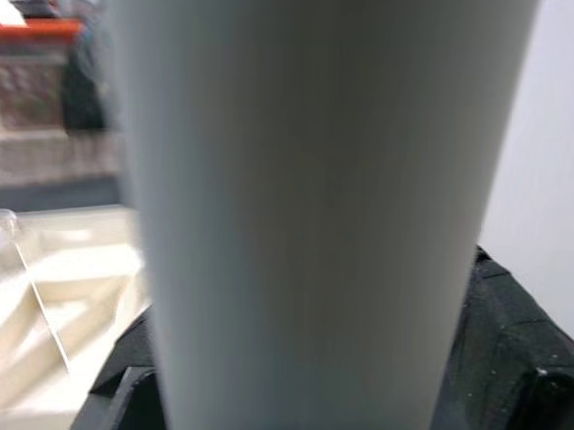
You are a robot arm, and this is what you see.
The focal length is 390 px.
what is distance of point [491, 310] to the camera
Report lengths in cm. No need to be exact.
Answer:
7 centimeters.
what is distance of point [275, 27] to the camera
Report lengths in cm. No need to be exact.
Answer:
4 centimeters.
what is distance of point [490, 417] to the camera
Report lengths in cm. No need to be exact.
Answer:
6 centimeters.
